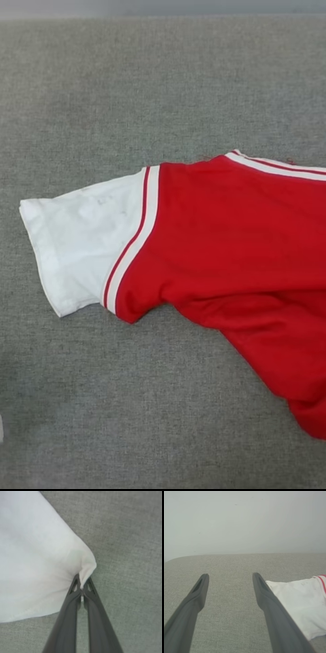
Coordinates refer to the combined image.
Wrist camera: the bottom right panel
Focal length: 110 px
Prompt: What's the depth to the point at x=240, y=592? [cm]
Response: Around 24.2 cm.

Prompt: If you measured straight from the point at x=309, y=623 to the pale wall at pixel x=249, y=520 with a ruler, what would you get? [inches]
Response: Best guess: 19.1 in.

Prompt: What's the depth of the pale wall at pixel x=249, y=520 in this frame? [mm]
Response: I'd say 526 mm.

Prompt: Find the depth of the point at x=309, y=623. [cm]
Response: Approximately 18.0 cm.

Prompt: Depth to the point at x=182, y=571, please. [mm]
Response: It's about 332 mm away.

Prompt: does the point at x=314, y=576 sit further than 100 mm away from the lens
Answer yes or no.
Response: Yes.

